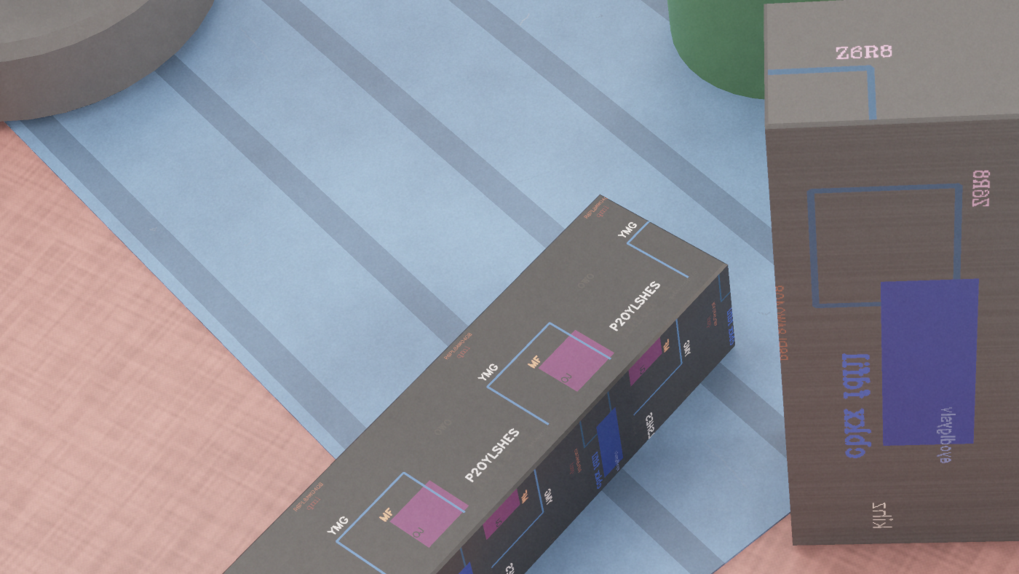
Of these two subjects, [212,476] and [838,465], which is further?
[212,476]

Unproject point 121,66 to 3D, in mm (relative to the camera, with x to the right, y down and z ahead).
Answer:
(-124, -70, 807)

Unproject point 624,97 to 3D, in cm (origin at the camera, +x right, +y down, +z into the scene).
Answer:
(3.6, -5.9, 79.1)

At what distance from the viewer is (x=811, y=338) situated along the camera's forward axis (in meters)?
0.608

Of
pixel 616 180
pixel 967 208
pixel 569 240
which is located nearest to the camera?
pixel 967 208

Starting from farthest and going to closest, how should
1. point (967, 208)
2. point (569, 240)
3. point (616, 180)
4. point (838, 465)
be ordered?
point (616, 180) → point (569, 240) → point (838, 465) → point (967, 208)

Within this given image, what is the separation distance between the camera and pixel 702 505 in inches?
27.23

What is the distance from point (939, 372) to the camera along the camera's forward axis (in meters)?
0.615

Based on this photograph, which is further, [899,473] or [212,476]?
[212,476]

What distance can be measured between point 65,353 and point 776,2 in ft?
0.775

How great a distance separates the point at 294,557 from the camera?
65.1 centimetres

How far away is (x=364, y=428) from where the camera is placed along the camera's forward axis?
0.722 m

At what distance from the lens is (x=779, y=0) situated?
748mm

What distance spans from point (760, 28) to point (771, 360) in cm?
10.6

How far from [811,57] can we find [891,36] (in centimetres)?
1.9

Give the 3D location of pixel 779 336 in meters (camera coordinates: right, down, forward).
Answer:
(0.065, 0.012, 0.608)

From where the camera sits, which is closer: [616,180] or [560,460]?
[560,460]

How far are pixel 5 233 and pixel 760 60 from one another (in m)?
0.240

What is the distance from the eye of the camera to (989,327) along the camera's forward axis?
60.0 cm

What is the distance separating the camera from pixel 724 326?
71.2cm

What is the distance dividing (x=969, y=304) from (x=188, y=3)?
323 mm

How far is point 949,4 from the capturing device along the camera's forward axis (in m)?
0.566

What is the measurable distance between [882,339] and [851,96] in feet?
0.256
